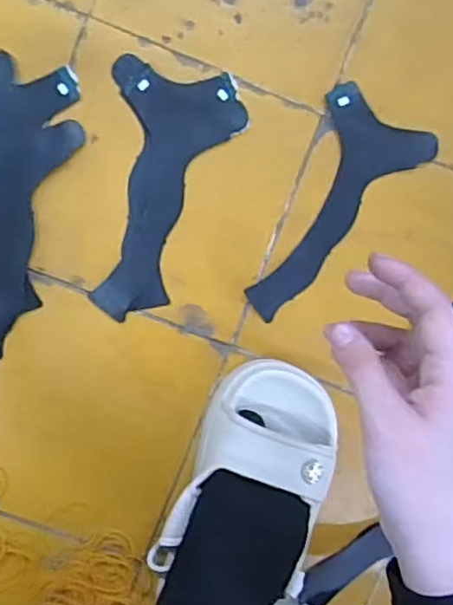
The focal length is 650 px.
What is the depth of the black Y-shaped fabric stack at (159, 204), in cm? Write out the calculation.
Opposite edges: (140, 58), (116, 322)
Physical size ≈ 21.5 cm
Size in the image = √((140 - 116)² + (322 - 58)²) = 265 px
Distance = focal length × physical size / size in the image = 650 × 21.5 / 265 = 52.7 cm
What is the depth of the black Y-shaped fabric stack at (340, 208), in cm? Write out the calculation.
Opposite edges: (428, 132), (253, 310)
Physical size ≈ 20.6 cm
Size in the image = √((428 - 253)² + (310 - 132)²) = 250 px
Distance = focal length × physical size / size in the image = 650 × 20.6 / 250 = 53.6 cm
